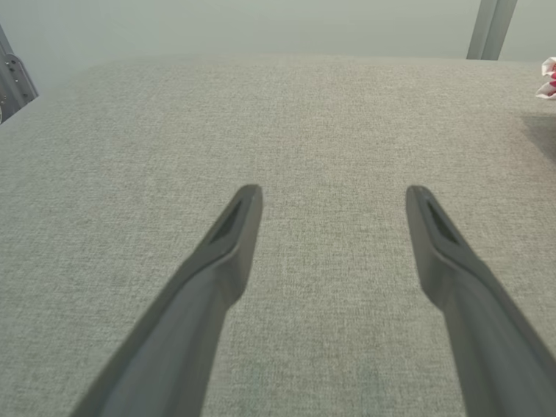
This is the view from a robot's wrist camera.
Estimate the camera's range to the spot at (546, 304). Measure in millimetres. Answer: 160 millimetres.
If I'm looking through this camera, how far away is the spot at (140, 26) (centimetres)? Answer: 66.3 centimetres.
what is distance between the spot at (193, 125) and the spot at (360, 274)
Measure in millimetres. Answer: 177 millimetres.
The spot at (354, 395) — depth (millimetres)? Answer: 147 millimetres.
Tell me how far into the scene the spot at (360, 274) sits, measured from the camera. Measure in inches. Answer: 7.1 inches.
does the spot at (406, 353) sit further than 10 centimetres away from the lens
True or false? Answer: True.
